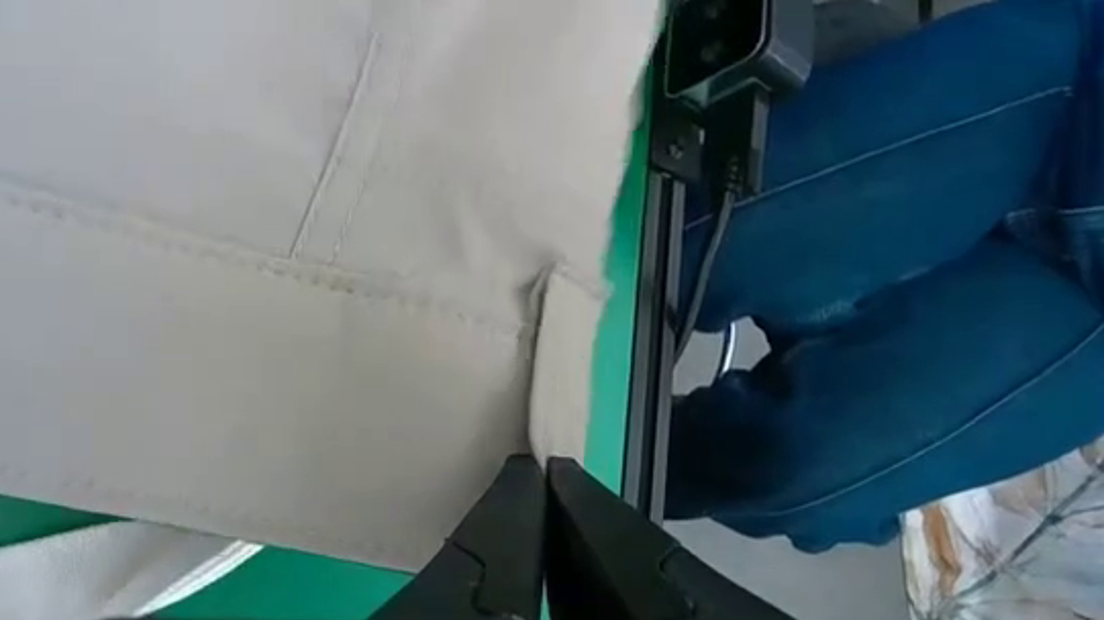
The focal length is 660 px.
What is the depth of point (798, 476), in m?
0.515
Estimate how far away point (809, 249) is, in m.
0.514
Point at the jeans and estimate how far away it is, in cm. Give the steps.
Pixel: (913, 257)
Endpoints: (886, 45), (886, 539)
Size in the image = 539 − 45 = 494 px
True size ≈ 41.4 cm
Depth = focal length × true size / size in the image = 660 × 41.4 / 494 = 55.3 cm
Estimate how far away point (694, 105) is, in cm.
24.7
